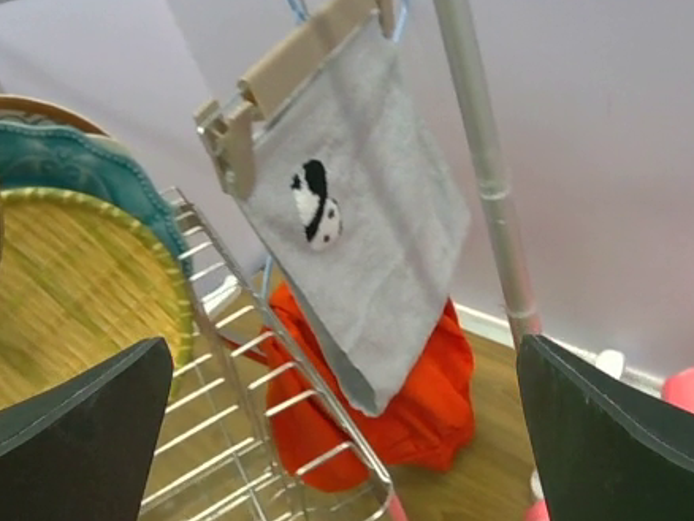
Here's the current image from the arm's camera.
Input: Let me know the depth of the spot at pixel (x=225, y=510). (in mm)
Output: ~700 millimetres
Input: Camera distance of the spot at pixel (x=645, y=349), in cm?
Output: ~69.2 centimetres
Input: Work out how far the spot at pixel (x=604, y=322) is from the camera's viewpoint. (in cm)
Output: ~71.3 centimetres
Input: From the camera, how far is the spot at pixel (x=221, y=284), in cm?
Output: ~108.7 centimetres
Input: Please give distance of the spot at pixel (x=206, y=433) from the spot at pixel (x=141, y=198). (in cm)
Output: ~50.0 centimetres
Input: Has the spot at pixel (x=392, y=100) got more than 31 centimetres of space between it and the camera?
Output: yep
